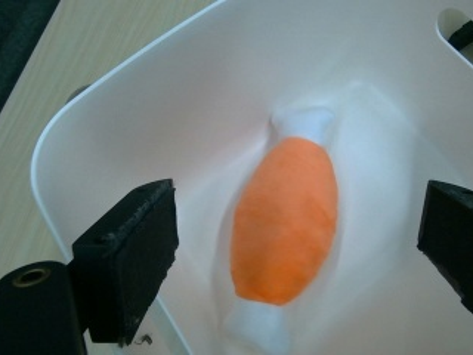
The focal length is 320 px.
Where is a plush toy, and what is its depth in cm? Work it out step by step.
Position in the image: (287, 209)
Edges: (234, 224), (333, 235)
Size in pixels = √((333 − 234)² + (235 − 224)²) = 100 px
Real size ≈ 7.1 cm
Depth = focal length × real size / size in pixels = 320 × 7.1 / 100 = 22.7 cm
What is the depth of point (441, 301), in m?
0.26
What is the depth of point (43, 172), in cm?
13.5
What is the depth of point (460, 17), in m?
0.32
